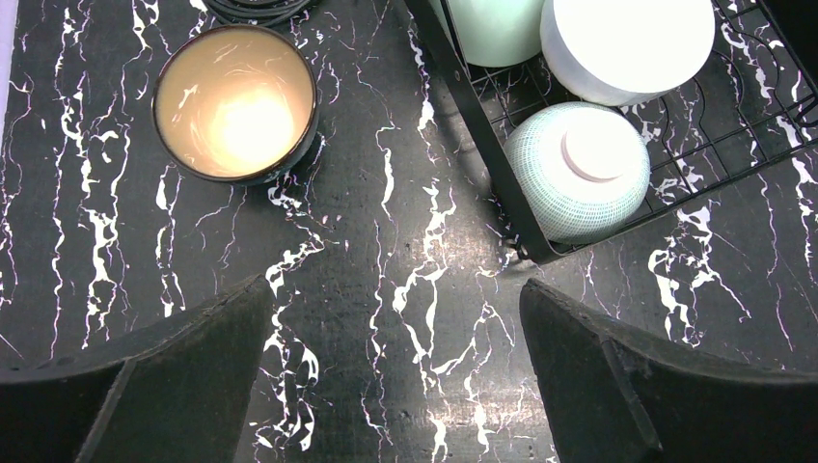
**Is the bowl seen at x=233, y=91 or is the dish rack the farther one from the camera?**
The dish rack.

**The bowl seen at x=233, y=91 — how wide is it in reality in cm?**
About 12.1 cm.

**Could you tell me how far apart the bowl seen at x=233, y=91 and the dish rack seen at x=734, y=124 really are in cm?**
About 42.0 cm.

